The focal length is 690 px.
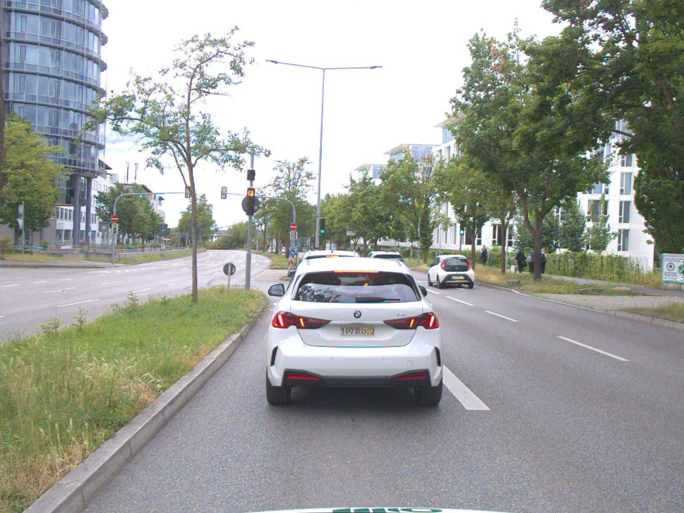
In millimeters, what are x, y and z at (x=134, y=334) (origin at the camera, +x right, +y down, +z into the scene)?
(-3216, 1157, 10738)

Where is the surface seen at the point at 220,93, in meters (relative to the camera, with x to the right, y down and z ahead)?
(-2.86, -3.65, 16.28)

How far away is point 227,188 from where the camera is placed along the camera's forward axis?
58.4 metres

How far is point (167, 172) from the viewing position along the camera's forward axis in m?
17.1

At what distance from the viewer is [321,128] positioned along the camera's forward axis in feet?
127

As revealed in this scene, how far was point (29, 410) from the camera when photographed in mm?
5358

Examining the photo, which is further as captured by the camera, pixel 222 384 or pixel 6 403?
pixel 222 384

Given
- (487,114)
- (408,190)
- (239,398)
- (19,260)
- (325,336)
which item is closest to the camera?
(325,336)

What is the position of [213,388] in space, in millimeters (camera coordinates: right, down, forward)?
(-1464, 1433, 7874)

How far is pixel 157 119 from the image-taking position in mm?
14222

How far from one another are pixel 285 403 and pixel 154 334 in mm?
4916

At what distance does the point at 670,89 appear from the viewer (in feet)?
59.4

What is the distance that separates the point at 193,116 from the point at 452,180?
24766 millimetres

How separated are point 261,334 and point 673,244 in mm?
25385

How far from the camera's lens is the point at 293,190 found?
65.7 metres

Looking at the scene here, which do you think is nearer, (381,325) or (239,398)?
(381,325)

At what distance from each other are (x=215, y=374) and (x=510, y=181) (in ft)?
92.2

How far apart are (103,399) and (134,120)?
1091cm

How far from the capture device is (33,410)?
528cm

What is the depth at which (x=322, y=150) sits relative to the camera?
3887cm

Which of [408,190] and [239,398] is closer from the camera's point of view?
[239,398]

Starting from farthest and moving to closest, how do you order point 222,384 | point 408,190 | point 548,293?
1. point 408,190
2. point 548,293
3. point 222,384

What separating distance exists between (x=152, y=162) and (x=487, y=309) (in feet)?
32.6
